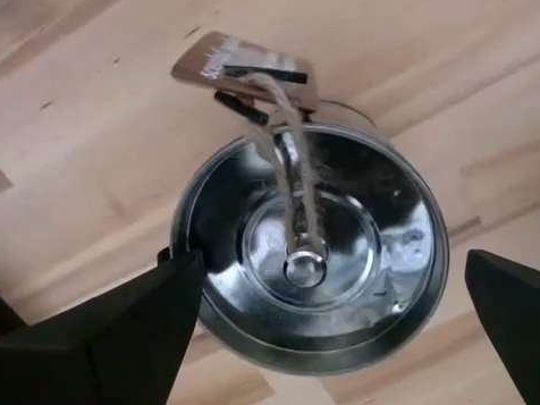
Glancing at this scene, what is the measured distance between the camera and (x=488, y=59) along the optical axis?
0.524 feet

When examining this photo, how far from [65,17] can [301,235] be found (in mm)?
159

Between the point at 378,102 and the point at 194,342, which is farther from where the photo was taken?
the point at 194,342

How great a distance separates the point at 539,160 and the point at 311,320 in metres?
0.150

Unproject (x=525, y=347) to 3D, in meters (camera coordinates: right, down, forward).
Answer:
(0.058, 0.033, 0.077)

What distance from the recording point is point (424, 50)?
162mm

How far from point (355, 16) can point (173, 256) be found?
129 mm

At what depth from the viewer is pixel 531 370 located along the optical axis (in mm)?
75

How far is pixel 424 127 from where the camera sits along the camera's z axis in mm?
172

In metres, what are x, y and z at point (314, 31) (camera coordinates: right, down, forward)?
(0.020, -0.077, 0.164)

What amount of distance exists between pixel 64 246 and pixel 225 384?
0.126 metres

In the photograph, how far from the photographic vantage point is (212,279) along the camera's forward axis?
0.359 feet

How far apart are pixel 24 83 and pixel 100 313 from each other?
0.533 feet

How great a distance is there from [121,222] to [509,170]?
204mm

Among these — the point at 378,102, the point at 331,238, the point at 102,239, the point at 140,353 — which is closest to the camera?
the point at 140,353

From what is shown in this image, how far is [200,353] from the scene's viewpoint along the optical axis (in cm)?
22.9

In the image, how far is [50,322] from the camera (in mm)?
68

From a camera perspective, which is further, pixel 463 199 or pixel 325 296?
pixel 463 199

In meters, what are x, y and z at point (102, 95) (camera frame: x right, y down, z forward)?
(-0.079, -0.051, 0.183)

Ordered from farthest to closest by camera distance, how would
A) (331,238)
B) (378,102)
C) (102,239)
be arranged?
(102,239) > (378,102) > (331,238)

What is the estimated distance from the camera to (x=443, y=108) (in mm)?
169

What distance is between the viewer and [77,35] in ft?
0.575

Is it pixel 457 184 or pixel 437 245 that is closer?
pixel 437 245
